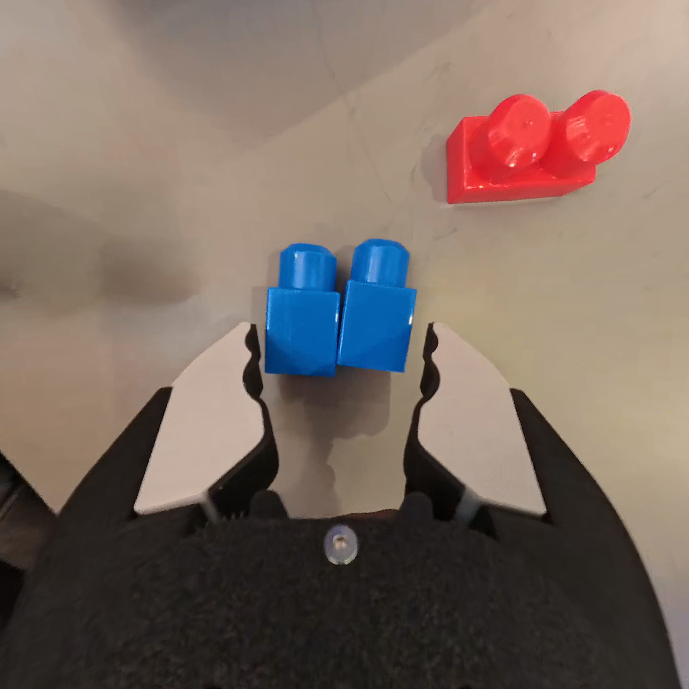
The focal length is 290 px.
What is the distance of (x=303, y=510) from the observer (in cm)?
17.2

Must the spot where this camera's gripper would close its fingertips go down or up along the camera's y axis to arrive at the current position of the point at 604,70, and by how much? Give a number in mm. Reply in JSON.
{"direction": "up", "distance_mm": 129}

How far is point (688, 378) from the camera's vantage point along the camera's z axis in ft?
0.57

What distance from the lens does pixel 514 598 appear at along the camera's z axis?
0.04 metres

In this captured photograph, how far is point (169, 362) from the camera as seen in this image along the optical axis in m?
0.16

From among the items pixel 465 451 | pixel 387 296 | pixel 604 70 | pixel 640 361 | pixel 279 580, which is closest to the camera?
pixel 279 580

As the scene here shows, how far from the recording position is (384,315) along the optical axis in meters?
0.13

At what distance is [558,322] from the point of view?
0.16m

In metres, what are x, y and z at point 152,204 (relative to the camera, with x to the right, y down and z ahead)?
(-0.096, -0.070, 0.144)

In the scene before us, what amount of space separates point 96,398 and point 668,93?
13.43 inches

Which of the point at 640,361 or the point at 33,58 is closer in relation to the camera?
the point at 33,58

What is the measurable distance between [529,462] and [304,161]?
0.16 m

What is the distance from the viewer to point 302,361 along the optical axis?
126 mm

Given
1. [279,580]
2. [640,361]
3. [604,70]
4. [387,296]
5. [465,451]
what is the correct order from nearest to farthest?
[279,580] → [465,451] → [387,296] → [604,70] → [640,361]

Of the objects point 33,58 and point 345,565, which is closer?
point 345,565

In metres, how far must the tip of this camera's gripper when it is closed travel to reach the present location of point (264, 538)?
0.10

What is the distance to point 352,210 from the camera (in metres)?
0.15

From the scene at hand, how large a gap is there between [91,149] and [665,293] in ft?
1.02

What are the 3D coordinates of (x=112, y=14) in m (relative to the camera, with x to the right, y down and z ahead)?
(-0.105, -0.150, 0.131)

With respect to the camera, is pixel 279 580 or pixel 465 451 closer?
pixel 279 580

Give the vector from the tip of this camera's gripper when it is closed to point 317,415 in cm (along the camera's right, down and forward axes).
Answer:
(-1.5, 5.0, 2.1)

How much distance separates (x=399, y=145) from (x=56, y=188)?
0.557 feet

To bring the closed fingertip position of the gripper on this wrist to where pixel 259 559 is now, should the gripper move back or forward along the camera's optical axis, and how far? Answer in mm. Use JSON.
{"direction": "back", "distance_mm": 96}

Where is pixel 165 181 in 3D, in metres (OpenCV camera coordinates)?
(-0.088, -0.080, 0.143)

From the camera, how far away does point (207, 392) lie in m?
0.09

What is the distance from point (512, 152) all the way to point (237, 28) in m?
0.14

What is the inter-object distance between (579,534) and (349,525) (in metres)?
0.04
